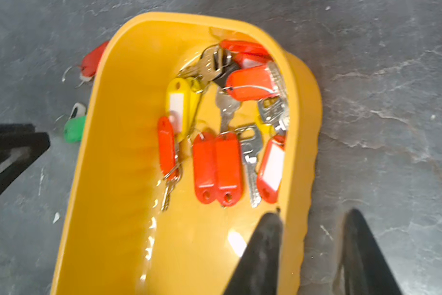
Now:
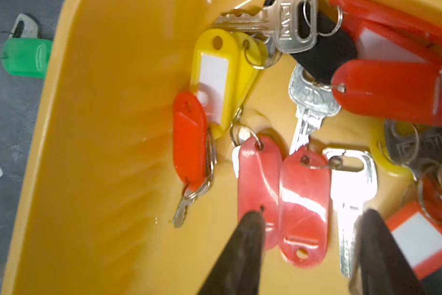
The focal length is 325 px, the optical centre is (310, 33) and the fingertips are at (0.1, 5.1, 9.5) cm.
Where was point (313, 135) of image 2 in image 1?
[229, 124]
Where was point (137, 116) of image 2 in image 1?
[136, 138]
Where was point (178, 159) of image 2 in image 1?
[161, 161]
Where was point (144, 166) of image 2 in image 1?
[141, 169]
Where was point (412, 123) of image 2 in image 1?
[267, 98]
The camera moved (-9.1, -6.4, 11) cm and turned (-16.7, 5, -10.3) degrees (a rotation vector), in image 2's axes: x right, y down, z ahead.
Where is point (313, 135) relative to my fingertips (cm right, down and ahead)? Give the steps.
In image 1: (229, 124)
Lens distortion: small
With the camera's turn undone = (229, 124) rotated by (16.7, -5, 10.3) degrees = (195, 10)
Disparity in y = 10 − 135 = -125 px
Pixels from centre = 10 − 33 = -23 px
Depth = (focal length × move down − pixels from centre × move ahead) ÷ disparity = (325 × (-6.4) − (-23) × 11) ÷ (-125) = (-2080 − (-253)) ÷ (-125) = -1827 ÷ (-125) = 14.6 cm
Right of the camera ≈ 0.1 cm
Down from the camera ≈ 4.3 cm
From the fingertips = (right, down, depth) − fingertips = (0.1, 4.3, 14.6) − (0.1, 5.1, 9.5) = (0.0, -0.8, 5.1) cm
Is that point where the fingertips would close? no
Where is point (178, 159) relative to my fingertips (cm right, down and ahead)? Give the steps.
In image 1: (161, 161)
Lens distortion: small
With the camera's turn undone = (161, 161) rotated by (16.7, -5, 10.3) degrees = (123, 34)
Disparity in y = 34 − 159 = -125 px
Pixels from centre = 34 − 33 = 1 px
Depth = (focal length × move down − pixels from centre × move ahead) ÷ disparity = (325 × (-6.4) − 1 × 11) ÷ (-125) = (-2080 − 11) ÷ (-125) = -2091 ÷ (-125) = 16.7 cm
Right of the camera ≈ -6.8 cm
Down from the camera ≈ 6.0 cm
From the fingertips = (right, down, depth) − fingertips = (-6.8, 6.0, 16.7) − (0.1, 5.1, 9.5) = (-6.9, 0.9, 7.2) cm
Is that point where the fingertips would close? no
